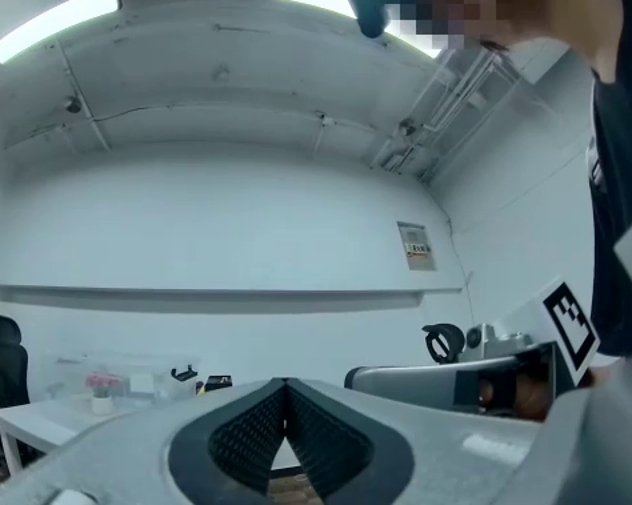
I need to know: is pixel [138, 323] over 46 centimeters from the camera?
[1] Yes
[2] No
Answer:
[1]
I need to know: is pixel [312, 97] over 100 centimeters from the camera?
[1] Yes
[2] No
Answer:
[1]
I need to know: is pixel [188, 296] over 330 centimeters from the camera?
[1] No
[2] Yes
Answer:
[1]
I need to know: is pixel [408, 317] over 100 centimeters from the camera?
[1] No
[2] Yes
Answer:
[2]
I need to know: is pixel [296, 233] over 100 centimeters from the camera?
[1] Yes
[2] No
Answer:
[1]
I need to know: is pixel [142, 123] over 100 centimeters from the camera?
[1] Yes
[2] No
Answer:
[1]
